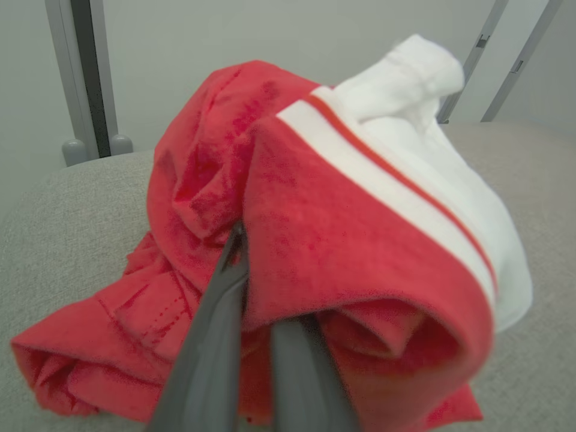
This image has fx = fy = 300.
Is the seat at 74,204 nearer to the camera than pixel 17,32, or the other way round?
The seat at 74,204.
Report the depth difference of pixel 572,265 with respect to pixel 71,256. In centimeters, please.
About 7.3 centimeters.
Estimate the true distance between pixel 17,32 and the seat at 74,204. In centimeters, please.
About 35.7 centimeters.
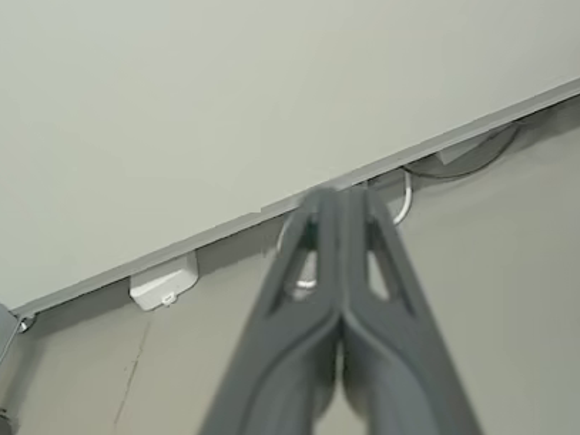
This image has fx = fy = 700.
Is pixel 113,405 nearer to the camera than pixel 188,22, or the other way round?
Pixel 188,22.
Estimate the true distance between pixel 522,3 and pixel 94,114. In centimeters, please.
About 49.8 centimeters.
